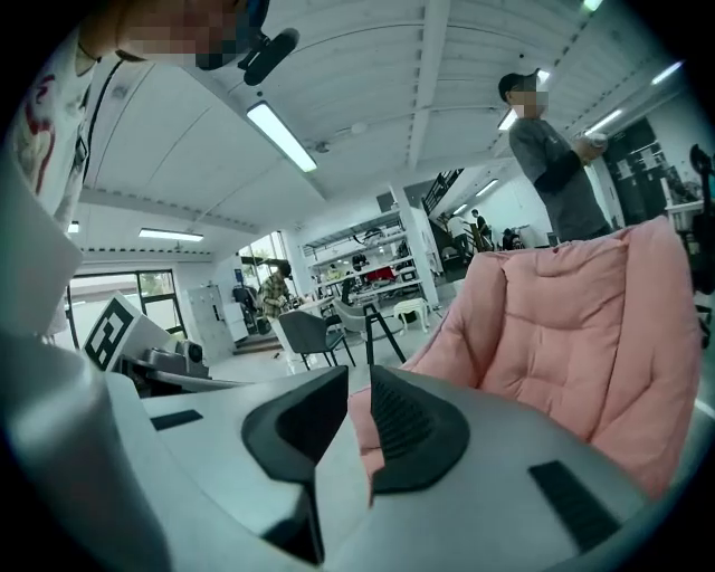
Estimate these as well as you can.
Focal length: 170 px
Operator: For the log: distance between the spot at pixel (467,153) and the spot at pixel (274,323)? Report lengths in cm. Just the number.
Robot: 489.4
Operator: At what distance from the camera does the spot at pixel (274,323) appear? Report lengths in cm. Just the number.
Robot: 221.5
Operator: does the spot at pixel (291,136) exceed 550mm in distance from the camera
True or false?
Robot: true
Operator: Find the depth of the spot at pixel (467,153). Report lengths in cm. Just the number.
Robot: 271.3
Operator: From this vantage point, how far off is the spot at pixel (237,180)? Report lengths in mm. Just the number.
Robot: 1988
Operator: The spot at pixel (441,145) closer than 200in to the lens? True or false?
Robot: true
